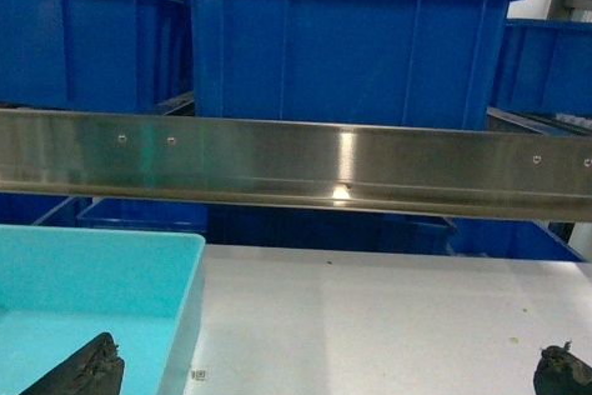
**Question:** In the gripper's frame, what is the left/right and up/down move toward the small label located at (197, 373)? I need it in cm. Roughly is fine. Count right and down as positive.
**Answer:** [-9, 27]

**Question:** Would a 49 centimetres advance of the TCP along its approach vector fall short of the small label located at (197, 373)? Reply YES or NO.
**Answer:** NO

